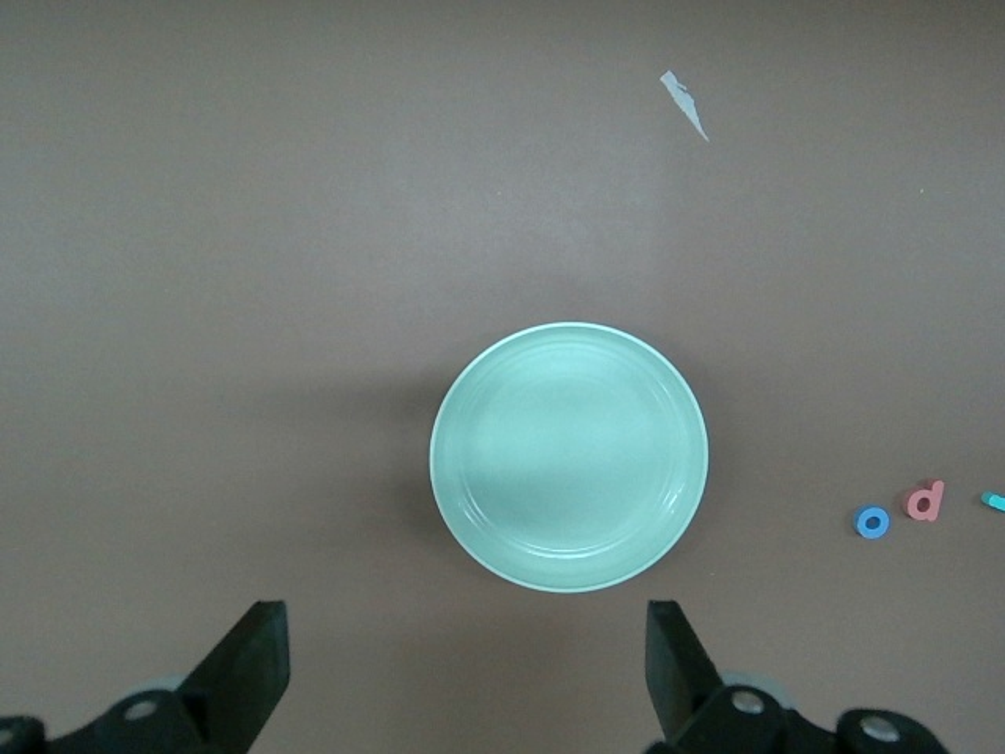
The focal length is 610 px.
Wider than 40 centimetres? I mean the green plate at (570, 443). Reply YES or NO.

NO

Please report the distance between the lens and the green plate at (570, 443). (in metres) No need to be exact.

0.45 metres

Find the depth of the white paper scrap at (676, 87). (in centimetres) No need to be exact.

42 centimetres

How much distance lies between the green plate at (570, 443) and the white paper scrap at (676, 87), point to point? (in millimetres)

264 millimetres

